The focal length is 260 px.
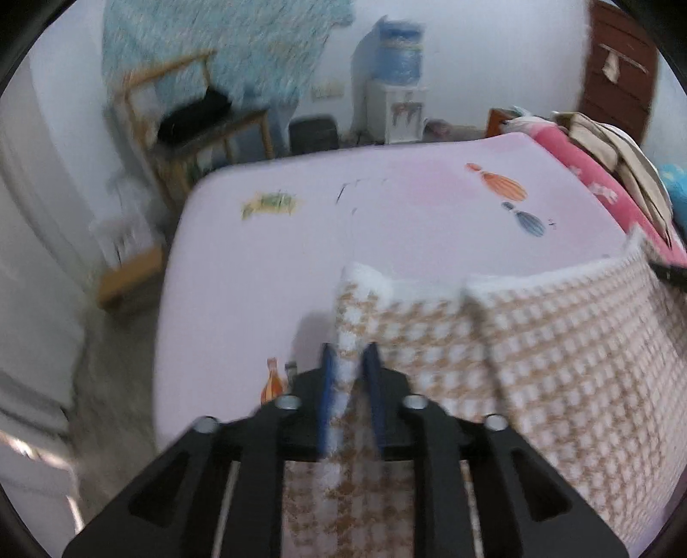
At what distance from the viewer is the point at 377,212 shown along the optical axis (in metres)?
0.24

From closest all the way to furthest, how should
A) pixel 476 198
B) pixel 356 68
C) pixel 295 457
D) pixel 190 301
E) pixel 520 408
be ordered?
pixel 295 457 < pixel 520 408 < pixel 190 301 < pixel 476 198 < pixel 356 68

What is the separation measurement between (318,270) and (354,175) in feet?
0.47

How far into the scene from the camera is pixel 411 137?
1.30m

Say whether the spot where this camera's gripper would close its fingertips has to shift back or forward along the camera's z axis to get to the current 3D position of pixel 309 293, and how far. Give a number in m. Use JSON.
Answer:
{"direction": "forward", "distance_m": 0.062}

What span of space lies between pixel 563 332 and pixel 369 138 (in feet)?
5.13

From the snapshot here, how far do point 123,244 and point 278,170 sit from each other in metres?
0.94

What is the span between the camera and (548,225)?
0.23 metres

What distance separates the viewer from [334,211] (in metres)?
0.25

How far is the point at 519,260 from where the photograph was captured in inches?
8.01

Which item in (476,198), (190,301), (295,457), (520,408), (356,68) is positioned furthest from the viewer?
(356,68)

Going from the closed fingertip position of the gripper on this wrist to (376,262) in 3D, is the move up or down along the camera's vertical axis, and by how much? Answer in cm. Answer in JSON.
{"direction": "up", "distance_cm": 5.5}

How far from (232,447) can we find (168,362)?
0.471 ft

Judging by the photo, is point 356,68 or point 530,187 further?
point 356,68

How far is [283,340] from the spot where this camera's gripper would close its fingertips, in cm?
5.7

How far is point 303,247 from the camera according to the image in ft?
0.72

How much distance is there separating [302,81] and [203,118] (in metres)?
0.69

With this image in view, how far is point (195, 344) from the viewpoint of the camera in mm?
169

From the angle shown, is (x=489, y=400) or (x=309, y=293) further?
(x=309, y=293)

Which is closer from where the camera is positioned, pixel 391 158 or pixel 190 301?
pixel 190 301

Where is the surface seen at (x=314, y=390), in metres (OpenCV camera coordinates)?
(-0.009, 0.035, 0.086)

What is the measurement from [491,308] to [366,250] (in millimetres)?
118

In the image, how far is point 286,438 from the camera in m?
0.07

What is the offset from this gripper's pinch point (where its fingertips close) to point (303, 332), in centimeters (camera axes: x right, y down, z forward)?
(-2.6, -0.5, 4.5)

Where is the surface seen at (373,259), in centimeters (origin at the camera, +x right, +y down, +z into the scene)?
(2.5, -2.3, 21.0)

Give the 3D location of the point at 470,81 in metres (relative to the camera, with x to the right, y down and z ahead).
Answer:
(0.781, -1.261, 1.096)

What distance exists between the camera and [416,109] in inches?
44.98
